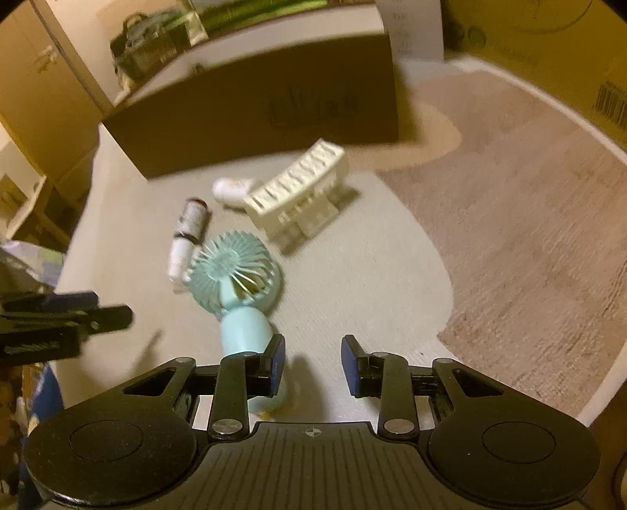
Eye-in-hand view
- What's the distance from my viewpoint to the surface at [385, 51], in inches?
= 7.3
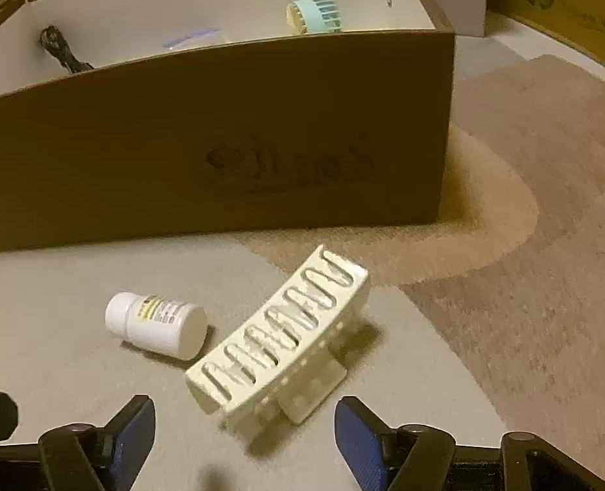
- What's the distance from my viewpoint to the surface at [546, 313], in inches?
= 9.1
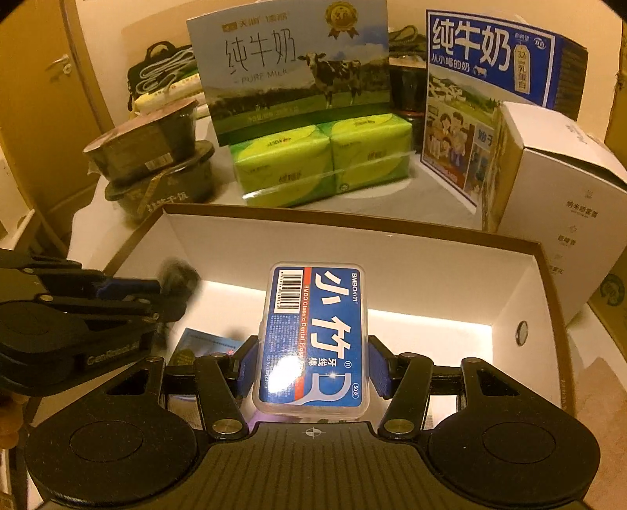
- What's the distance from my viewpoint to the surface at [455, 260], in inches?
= 8.2
